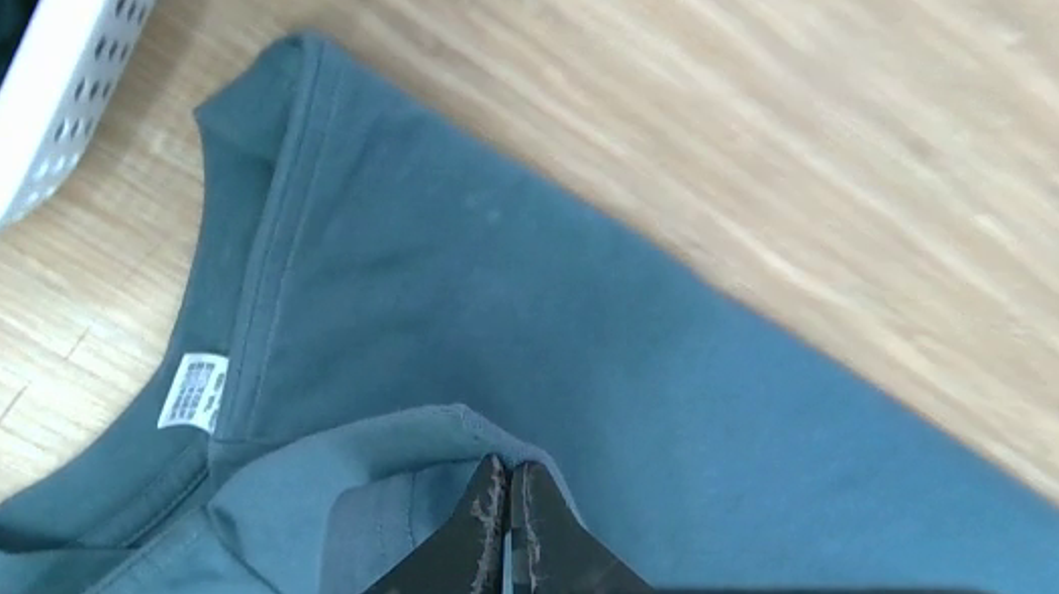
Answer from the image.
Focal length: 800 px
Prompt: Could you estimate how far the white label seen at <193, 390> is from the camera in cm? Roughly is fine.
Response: 24 centimetres

